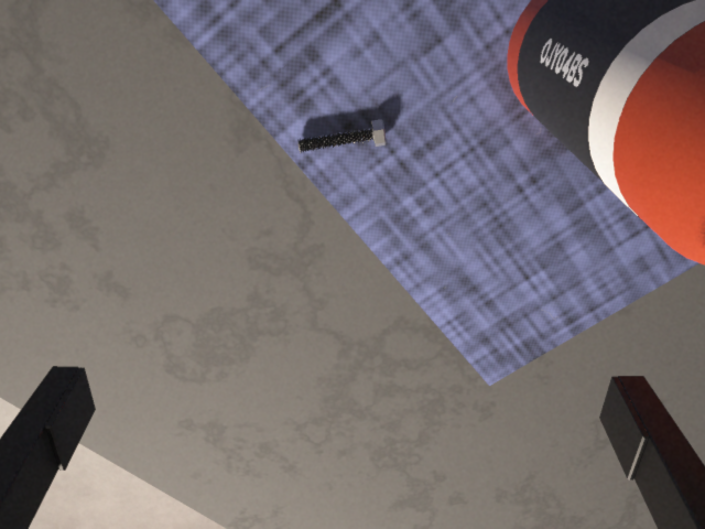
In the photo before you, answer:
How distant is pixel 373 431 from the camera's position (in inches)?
13.25

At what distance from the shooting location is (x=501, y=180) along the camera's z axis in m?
0.268

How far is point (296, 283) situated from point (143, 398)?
105 millimetres

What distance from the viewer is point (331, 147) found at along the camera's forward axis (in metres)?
0.252

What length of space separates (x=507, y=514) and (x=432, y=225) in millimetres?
199

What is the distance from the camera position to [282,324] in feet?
0.986

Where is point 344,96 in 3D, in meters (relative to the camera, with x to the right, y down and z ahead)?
(-0.003, -0.067, 0.248)

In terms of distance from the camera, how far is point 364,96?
249mm

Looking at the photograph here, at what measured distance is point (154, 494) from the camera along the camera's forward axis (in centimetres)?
125.5

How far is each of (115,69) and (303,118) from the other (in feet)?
0.243

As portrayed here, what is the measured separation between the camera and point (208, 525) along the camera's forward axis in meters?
1.305

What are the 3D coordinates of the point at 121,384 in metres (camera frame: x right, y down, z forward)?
(-0.116, 0.060, 0.314)

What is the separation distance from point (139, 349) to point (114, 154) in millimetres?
99

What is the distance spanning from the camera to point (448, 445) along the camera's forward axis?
1.128ft
